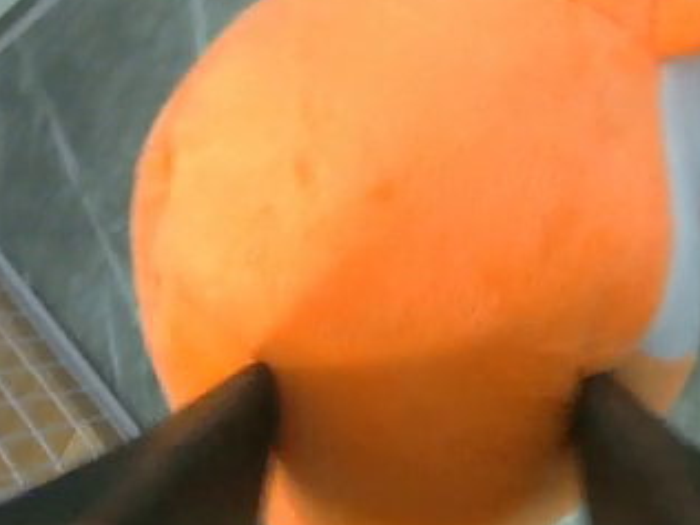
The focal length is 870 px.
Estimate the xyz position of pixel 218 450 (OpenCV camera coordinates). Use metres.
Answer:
(-0.017, 0.025, 0.117)

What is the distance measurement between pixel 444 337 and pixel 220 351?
0.118 feet

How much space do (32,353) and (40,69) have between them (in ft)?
0.325

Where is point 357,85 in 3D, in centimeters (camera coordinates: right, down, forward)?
(0.1, -2.6, 13.1)

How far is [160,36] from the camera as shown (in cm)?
28.5

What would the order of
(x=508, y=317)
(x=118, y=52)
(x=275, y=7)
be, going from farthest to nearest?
(x=118, y=52)
(x=275, y=7)
(x=508, y=317)

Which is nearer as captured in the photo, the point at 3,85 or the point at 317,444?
the point at 317,444

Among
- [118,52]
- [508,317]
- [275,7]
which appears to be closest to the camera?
[508,317]

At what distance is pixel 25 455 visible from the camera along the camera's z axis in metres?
0.299

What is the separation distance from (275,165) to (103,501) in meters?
0.059

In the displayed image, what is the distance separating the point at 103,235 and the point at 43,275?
0.034 metres

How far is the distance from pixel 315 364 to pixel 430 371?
0.057ft

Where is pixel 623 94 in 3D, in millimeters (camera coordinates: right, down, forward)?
(42, -26, 130)

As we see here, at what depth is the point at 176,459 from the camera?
4.05 inches

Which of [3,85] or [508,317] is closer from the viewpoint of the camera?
[508,317]

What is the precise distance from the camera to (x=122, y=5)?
11.62 inches

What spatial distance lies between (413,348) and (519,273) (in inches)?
0.75

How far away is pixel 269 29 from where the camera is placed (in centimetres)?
14.6

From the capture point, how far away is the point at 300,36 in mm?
140

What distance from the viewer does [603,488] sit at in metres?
0.117

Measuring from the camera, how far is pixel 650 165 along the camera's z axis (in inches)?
5.08

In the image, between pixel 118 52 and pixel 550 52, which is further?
pixel 118 52

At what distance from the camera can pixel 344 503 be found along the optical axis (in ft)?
0.464
